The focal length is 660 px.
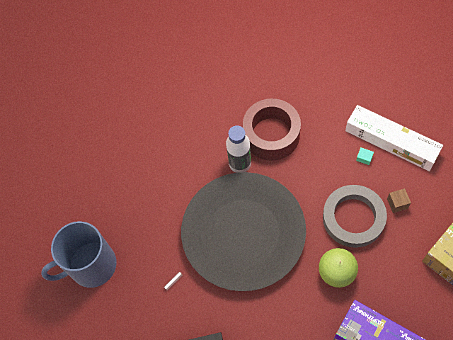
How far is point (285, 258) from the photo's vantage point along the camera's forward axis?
120.4 cm

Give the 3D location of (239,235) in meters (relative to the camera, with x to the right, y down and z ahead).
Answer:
(0.024, 0.122, 1.239)

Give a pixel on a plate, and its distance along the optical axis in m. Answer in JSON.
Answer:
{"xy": [243, 231], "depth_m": 1.242}

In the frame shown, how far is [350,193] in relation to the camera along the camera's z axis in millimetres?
1238

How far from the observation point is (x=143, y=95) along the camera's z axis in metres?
1.381

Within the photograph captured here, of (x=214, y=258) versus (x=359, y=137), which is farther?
(x=359, y=137)

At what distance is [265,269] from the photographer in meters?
1.204

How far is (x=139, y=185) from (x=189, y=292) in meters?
0.238

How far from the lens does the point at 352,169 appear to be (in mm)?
1283

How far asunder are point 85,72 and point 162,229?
0.397m

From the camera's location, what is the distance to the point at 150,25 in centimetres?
145.4

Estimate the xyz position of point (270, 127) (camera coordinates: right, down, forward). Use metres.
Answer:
(0.087, -0.084, 1.332)

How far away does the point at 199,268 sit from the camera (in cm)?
120.1

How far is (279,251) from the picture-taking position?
1217mm

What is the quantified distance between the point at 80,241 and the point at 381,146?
0.602 metres

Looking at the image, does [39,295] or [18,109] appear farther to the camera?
[18,109]

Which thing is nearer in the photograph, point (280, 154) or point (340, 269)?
point (340, 269)

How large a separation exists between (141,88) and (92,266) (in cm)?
42.6

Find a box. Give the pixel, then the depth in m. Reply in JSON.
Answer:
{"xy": [393, 137], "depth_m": 1.262}
